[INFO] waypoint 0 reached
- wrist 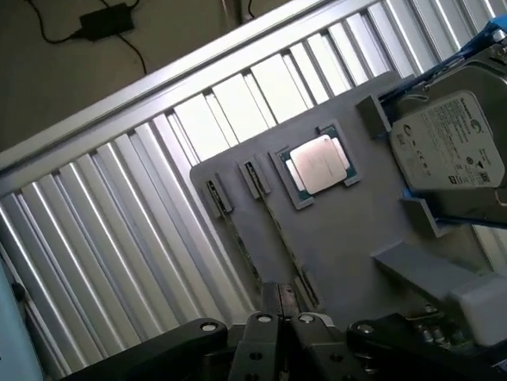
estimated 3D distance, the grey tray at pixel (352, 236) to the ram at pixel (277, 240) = 0.07 metres
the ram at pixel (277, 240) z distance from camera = 0.31 metres
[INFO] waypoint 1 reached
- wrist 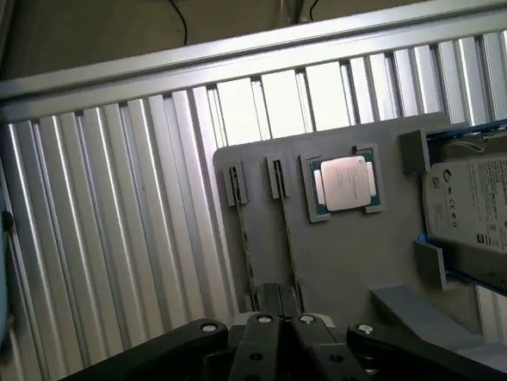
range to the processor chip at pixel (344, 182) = 0.28 metres
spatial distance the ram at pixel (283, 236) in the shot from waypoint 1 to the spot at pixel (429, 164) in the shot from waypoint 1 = 0.13 metres
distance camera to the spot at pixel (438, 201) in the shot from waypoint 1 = 0.27 metres
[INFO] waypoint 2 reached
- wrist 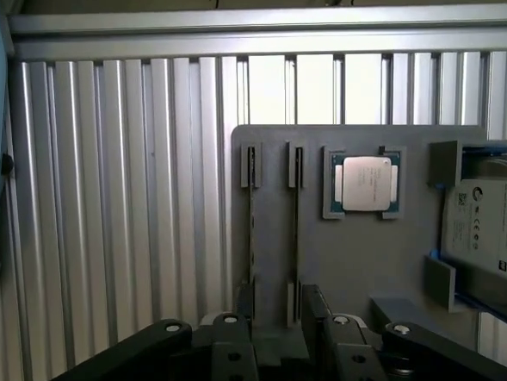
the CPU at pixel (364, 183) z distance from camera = 0.26 metres
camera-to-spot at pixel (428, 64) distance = 0.28 metres
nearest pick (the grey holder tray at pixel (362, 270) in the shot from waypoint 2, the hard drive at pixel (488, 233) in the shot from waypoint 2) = the hard drive
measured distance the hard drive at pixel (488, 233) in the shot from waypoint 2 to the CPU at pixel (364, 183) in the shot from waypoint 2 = 0.09 metres
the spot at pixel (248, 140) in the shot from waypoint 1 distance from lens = 0.30 metres
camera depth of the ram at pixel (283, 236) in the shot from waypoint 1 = 0.29 metres
